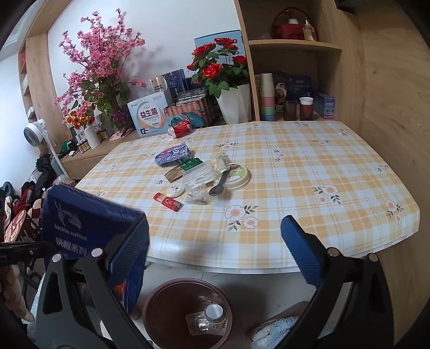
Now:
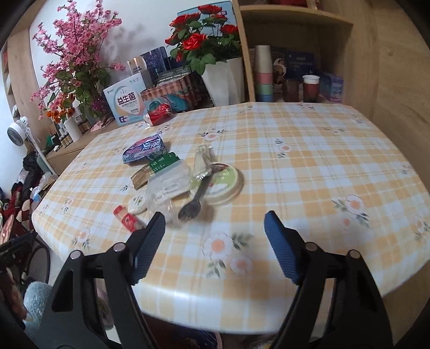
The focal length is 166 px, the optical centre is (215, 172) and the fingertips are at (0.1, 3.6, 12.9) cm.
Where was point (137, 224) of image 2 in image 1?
[176, 203]
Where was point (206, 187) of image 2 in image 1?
[226, 178]
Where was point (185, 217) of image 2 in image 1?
[214, 193]
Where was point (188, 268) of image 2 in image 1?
[215, 227]
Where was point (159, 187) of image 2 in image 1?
[191, 179]
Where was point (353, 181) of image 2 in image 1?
[330, 175]
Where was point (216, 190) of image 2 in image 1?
[233, 180]
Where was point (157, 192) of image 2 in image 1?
[189, 183]
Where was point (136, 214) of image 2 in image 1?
[174, 197]
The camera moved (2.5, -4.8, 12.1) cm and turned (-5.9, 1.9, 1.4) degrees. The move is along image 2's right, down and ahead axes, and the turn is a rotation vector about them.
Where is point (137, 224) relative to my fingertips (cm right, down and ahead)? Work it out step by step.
Match in image 1: (176, 203)
Lens distortion: too large to triangulate
Depth ≈ 22.6 cm
Right of the camera ≈ -12.0 cm
Down from the camera ≈ 8.1 cm
From the fingertips = (right, down, depth) - fingertips = (-12.0, 8.1, 22.6) - (0.1, 3.6, 12.9) = (-12.1, 4.5, 9.7) cm
Between the fingers? no
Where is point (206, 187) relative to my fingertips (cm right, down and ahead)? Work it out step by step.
Match in image 1: (226, 178)
Lens distortion: small
With the camera's turn undone = (226, 178) rotated by (5.9, -1.9, -1.4) degrees = (220, 161)
Parallax in y = 161 - 187 = -26 px
Pixels from centre = 161 - 172 = -11 px
Depth = (focal length * move down - pixels from centre * move ahead) / parallax = (166 * (-4.8) - (-11) * 12.1) / (-26) = (-796.8 - (-133.1)) / (-26) = -663.7 / (-26) = 25.5 cm
Right of the camera = (x - centre x) * depth / focal length = (206 - 215) * 25.5 / 166 = -1.4 cm
Down from the camera = (y - centre y) * depth / focal length = (187 - 172) * 25.5 / 166 = 2.3 cm
From the fingertips = (right, down, depth) - fingertips = (-1.4, 2.3, 25.5) - (0.1, 3.6, 12.9) = (-1.5, -1.3, 12.6) cm
Between the fingers? no
